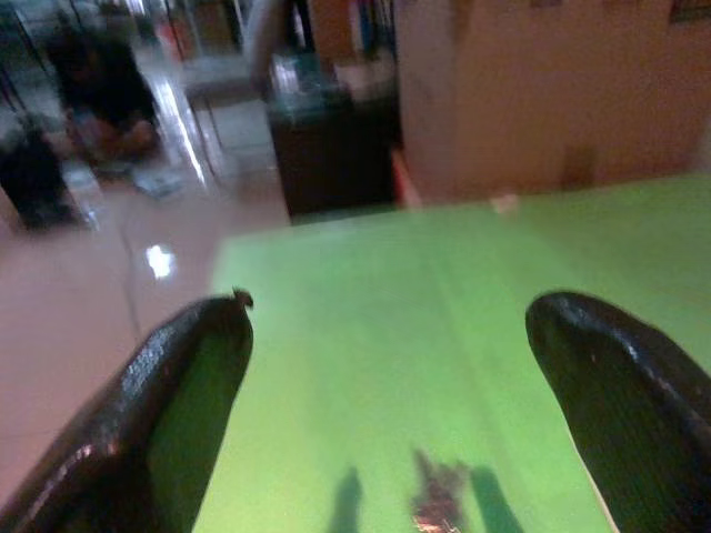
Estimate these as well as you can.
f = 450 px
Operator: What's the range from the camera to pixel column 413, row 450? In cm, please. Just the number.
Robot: 30.0
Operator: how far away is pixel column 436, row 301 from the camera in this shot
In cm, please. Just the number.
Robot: 43.0
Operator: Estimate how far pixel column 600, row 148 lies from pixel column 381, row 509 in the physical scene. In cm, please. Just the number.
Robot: 49.0
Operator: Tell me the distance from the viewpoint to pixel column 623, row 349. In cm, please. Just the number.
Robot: 7.0
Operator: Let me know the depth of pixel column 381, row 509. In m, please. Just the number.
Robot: 0.270
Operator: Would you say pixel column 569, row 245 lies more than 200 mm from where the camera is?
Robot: Yes.
